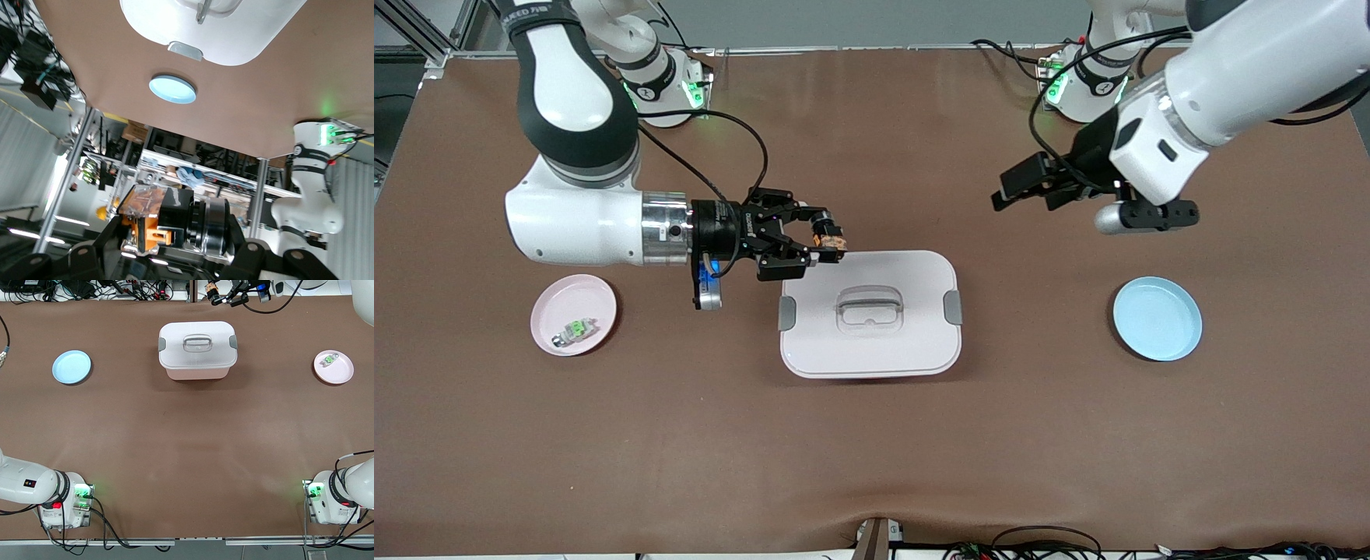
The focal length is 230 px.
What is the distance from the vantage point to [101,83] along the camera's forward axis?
3.243 ft

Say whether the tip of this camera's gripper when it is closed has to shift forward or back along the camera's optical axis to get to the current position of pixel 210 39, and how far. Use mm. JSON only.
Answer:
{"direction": "forward", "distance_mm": 203}

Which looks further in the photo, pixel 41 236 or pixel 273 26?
pixel 41 236

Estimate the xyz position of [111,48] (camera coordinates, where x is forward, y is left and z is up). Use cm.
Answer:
(71.5, 24.5, 29.6)

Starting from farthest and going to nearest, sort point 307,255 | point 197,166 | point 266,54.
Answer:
1. point 197,166
2. point 266,54
3. point 307,255

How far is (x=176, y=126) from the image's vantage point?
130.5 cm

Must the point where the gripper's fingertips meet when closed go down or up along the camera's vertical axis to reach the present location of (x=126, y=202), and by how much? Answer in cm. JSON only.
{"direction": "up", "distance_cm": 2.1}

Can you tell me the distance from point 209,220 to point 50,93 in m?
1.269

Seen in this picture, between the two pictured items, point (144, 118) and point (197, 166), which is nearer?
point (144, 118)

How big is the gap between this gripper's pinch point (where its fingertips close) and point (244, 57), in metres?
0.325

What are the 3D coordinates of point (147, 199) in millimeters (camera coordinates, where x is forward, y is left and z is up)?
(144, 26, -37)

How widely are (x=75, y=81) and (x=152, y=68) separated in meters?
0.473

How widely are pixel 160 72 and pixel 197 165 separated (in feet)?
6.090

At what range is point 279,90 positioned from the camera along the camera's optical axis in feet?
2.370

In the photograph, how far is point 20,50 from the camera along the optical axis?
2.781 ft

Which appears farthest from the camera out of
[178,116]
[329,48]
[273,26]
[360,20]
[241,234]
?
[178,116]

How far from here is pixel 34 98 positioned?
1094mm

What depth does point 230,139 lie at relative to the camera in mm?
1318

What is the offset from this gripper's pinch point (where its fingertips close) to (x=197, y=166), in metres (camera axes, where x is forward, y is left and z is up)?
(2.399, -0.118, -0.231)

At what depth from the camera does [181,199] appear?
0.477ft

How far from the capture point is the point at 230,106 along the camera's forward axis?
0.908 meters

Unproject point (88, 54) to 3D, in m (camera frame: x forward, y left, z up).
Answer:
(0.781, 0.347, 0.301)

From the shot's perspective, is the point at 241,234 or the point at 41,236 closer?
the point at 241,234

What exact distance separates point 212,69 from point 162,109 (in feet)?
1.517

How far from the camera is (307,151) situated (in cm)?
81.9

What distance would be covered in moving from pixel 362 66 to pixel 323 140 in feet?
1.053

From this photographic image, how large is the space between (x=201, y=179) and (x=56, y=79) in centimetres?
193.8
